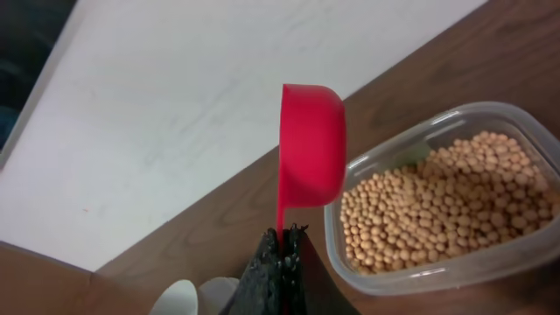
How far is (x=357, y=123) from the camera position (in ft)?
1.345

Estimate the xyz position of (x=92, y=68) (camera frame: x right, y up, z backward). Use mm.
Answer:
(-293, 138, -446)

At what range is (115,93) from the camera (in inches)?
18.62

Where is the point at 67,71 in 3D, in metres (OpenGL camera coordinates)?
(-0.335, 0.136, -0.450)

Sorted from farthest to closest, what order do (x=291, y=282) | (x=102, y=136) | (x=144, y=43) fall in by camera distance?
(x=102, y=136) → (x=144, y=43) → (x=291, y=282)

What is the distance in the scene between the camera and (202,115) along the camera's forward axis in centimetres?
49.5

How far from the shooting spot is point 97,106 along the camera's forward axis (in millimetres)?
492

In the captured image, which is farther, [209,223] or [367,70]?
[209,223]

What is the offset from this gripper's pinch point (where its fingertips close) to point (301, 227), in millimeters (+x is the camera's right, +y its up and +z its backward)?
(32, -57, -274)

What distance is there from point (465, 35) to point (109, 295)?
92.2cm

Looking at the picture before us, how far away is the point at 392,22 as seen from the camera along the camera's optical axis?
38.4 centimetres

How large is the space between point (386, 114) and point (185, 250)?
17.66 inches

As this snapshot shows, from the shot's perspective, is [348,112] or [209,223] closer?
[348,112]

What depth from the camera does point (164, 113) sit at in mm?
496

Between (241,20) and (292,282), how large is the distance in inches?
15.39

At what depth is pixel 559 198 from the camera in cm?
16.5

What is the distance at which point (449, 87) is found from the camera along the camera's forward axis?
0.329 meters

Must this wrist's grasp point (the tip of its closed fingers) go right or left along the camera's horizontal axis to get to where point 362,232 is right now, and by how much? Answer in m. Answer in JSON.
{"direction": "right", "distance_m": 0.069}

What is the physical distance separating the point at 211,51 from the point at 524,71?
37.6cm

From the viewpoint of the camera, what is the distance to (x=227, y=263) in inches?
17.24

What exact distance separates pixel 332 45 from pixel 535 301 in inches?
13.79

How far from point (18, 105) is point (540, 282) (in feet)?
2.687

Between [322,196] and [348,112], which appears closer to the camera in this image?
[322,196]

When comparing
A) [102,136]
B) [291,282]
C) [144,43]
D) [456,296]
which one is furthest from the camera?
[102,136]

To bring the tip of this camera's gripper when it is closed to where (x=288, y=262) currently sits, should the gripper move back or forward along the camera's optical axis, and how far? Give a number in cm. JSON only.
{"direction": "back", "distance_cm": 1.7}

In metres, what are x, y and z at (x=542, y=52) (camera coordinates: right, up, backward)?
(0.258, 0.101, -0.274)

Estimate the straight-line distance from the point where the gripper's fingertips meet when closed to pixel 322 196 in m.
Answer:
0.027
